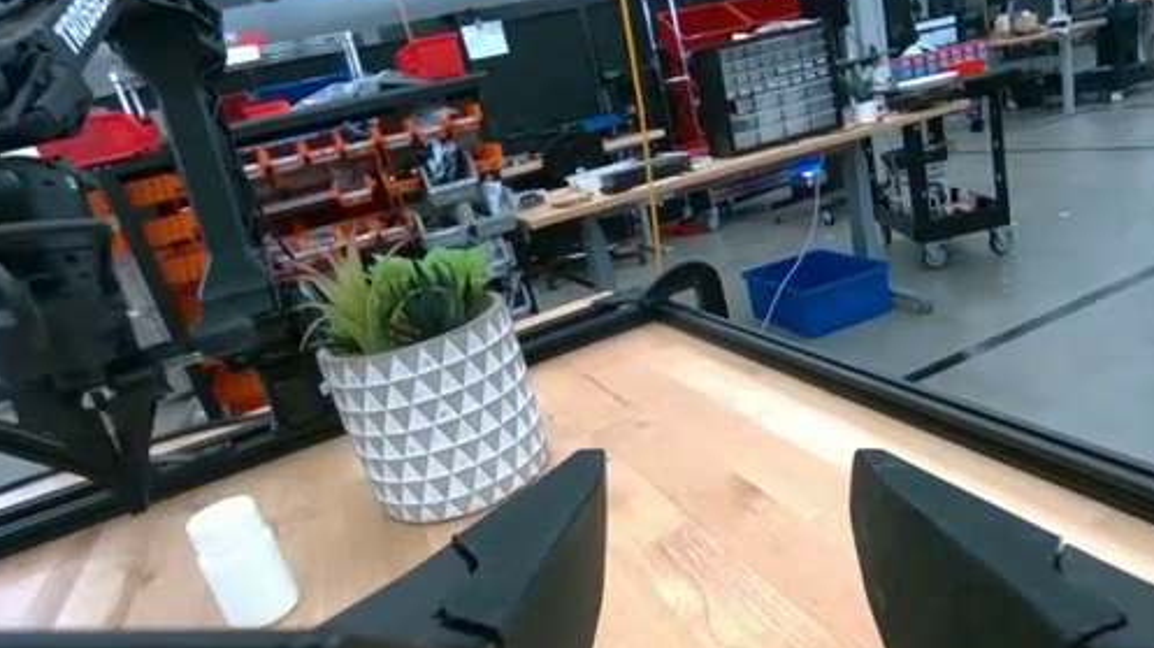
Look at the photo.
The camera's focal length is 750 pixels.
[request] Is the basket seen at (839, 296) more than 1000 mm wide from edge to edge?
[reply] no
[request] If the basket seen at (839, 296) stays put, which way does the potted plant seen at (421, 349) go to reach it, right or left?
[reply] right
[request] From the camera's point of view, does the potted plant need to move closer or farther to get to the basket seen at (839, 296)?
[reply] farther
